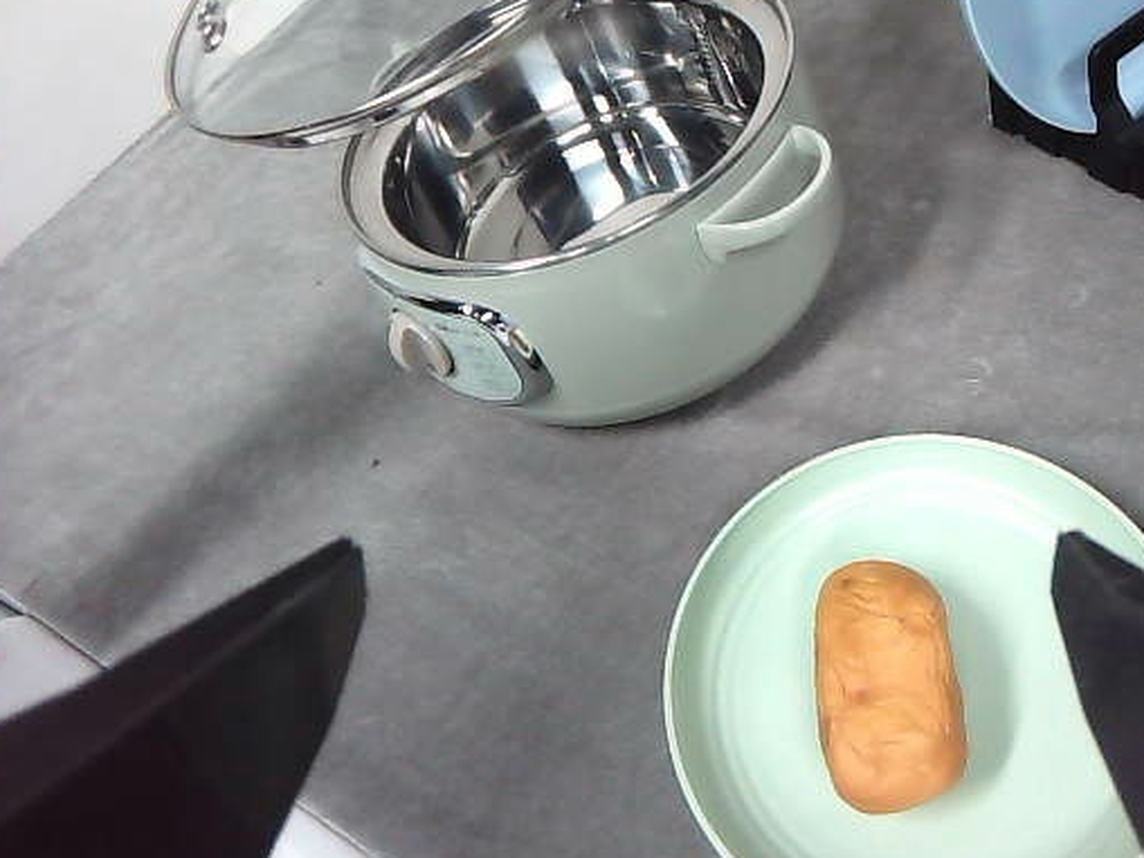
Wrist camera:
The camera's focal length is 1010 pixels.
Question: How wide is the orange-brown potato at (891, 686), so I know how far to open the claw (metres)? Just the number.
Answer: 0.049

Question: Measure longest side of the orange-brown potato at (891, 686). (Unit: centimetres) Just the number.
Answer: 8.8

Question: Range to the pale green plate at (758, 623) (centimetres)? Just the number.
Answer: 43.2

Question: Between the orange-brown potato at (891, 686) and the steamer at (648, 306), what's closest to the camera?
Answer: orange-brown potato

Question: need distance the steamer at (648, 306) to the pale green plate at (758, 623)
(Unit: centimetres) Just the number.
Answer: 14.4

